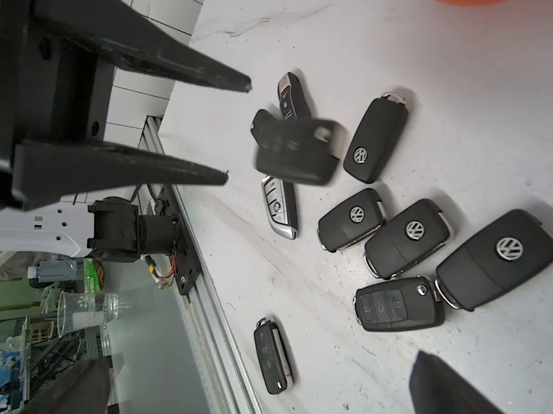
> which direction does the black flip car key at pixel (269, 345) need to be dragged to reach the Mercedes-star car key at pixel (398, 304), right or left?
right
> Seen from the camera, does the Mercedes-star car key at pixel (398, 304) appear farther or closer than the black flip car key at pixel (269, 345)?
closer
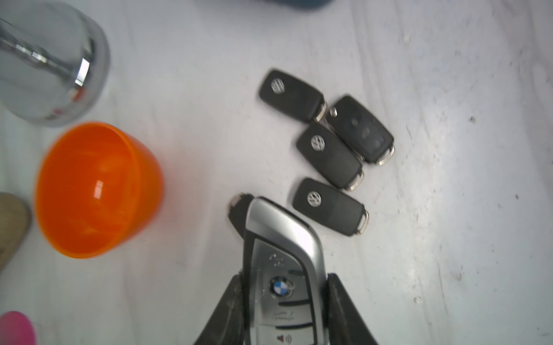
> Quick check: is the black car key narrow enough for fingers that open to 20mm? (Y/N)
N
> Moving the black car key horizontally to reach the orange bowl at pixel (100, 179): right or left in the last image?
left
